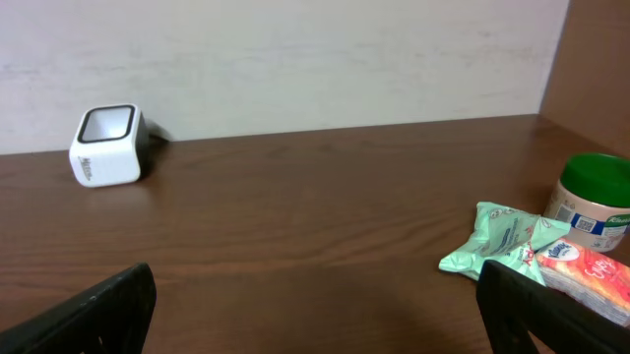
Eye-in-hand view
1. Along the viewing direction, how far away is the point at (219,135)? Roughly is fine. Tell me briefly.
The point at (219,135) lies at roughly 24 inches from the camera.
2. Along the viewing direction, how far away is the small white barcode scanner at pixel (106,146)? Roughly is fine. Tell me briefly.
The small white barcode scanner at pixel (106,146) lies at roughly 17 inches from the camera.
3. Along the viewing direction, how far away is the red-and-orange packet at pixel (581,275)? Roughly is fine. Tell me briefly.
The red-and-orange packet at pixel (581,275) lies at roughly 11 inches from the camera.
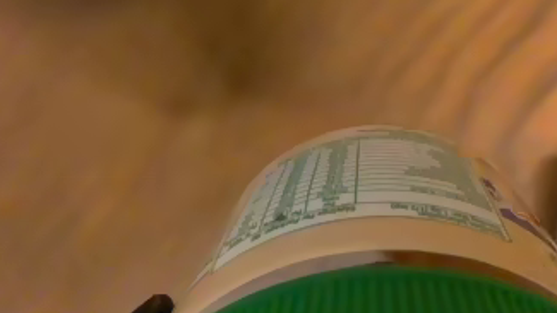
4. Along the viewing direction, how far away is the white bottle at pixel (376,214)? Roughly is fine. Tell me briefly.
The white bottle at pixel (376,214) lies at roughly 3 inches from the camera.
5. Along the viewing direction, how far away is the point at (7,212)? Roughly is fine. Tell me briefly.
The point at (7,212) lies at roughly 8 inches from the camera.
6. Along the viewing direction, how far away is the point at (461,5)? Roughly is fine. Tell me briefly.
The point at (461,5) lies at roughly 8 inches from the camera.
